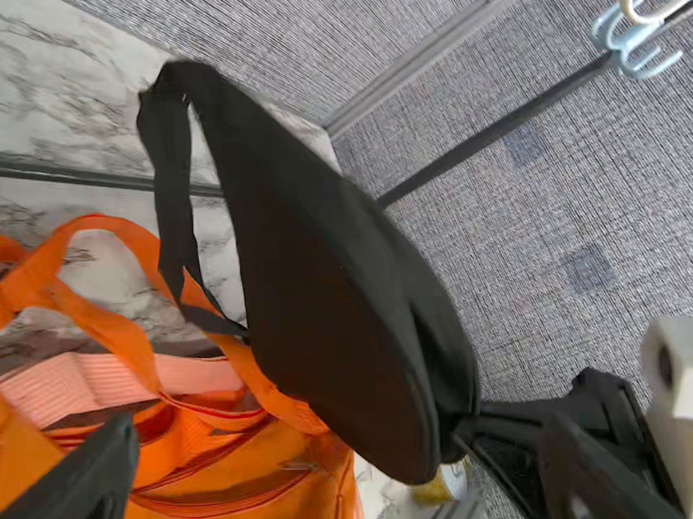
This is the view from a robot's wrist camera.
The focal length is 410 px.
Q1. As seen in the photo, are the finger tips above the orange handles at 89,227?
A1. no

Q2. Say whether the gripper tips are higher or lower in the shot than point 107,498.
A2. higher

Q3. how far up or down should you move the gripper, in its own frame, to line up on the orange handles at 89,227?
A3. down 9.4 cm

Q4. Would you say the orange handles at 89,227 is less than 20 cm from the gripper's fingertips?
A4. no

